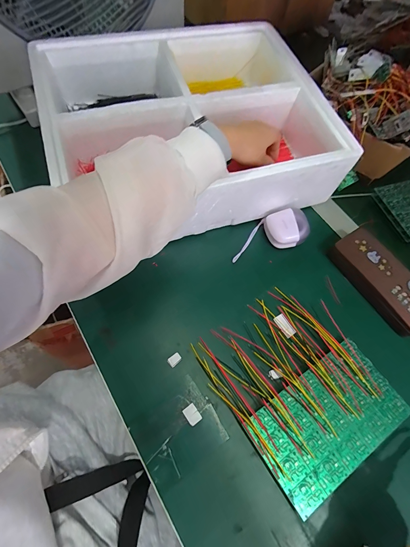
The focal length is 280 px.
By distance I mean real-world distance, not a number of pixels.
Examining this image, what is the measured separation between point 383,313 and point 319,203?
7.56 inches

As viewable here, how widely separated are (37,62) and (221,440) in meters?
0.540

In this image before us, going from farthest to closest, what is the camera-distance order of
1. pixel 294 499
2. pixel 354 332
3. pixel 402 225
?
pixel 402 225
pixel 354 332
pixel 294 499

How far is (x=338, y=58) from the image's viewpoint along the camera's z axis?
0.507 meters

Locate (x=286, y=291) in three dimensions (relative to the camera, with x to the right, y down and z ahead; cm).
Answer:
(11.4, 2.5, 38.8)

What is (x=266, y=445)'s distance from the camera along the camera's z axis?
0.298 m

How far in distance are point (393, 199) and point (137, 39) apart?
47.4cm

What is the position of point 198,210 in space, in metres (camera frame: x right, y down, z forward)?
(-0.008, -0.080, 0.353)

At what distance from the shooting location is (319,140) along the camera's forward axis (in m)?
0.417

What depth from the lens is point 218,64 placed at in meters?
0.488

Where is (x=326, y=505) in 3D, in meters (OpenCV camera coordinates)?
(0.128, 0.246, 0.294)

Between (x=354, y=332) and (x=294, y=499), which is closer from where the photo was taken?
(x=294, y=499)

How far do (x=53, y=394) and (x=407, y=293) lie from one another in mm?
508

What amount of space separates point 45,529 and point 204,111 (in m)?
0.505

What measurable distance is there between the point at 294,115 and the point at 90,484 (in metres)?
0.574

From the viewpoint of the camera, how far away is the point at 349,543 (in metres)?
0.283

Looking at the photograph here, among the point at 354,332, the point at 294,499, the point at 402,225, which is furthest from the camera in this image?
the point at 402,225

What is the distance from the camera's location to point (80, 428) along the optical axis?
0.353 meters

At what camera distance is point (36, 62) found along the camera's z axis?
37.7cm

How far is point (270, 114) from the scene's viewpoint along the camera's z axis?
1.473ft

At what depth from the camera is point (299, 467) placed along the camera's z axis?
29.3cm

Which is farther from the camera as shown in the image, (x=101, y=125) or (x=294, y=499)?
(x=101, y=125)

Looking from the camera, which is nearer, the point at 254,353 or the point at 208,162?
the point at 208,162
